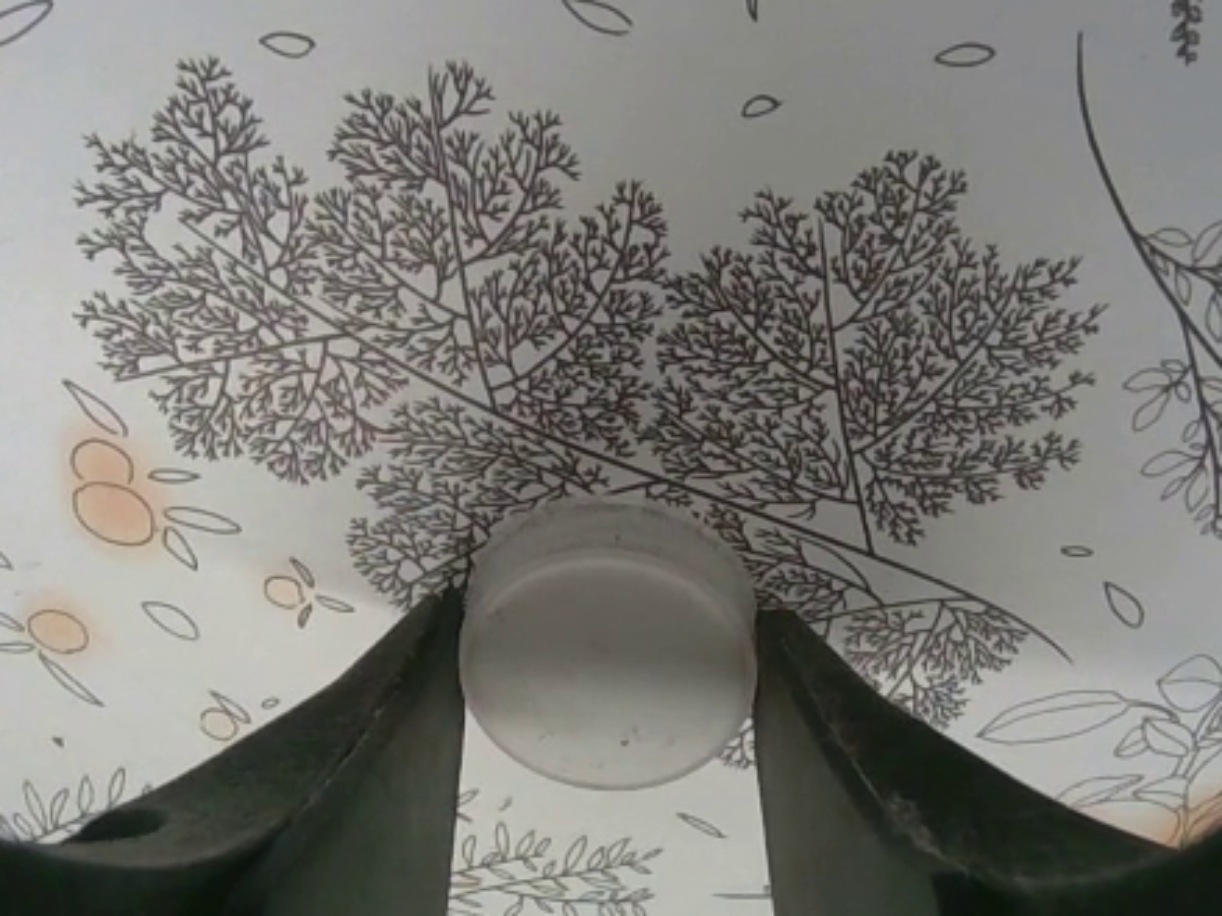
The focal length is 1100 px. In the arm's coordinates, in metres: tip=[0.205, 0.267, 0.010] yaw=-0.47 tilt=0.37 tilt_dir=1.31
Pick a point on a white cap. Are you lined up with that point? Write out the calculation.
White cap: pixel (611, 638)
Where the gripper would land: (613, 626)
Gap right in the picture: about 0.001 m
Gap up in the picture: about 0.007 m
Picture right, in the arm's axes = (cos(yaw), sin(yaw)) = (cos(-0.47), sin(-0.47)) = (0.892, -0.453)
Picture up, in the arm's axes = (-sin(yaw), cos(yaw)) = (0.453, 0.892)
Move = gap right * picture right + gap up * picture up = 0.001 * (0.892, -0.453) + 0.007 * (0.453, 0.892) = (0.004, 0.006) m
Target = tip + move = (0.205, 0.267) + (0.004, 0.006) = (0.209, 0.273) m
Length of the move = sqrt(0.004^2 + 0.006^2) = 0.007 m
Lined up (within 0.02 m)? 0.007 < 0.02, so yes
